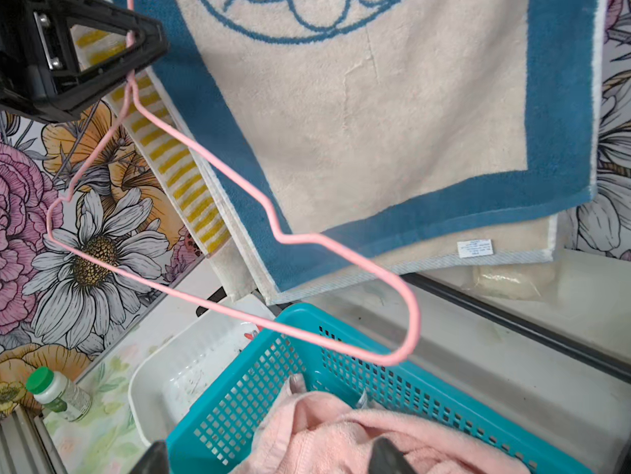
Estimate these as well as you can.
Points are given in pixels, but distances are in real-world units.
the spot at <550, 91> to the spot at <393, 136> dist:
126 millimeters
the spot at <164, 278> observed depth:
771 millimeters
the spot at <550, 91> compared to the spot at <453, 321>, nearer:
The spot at <550, 91>
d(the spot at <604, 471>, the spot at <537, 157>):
302 millimeters
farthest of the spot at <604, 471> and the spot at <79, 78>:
The spot at <604, 471>
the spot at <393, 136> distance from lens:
346 millimeters
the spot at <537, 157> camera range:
355 millimeters
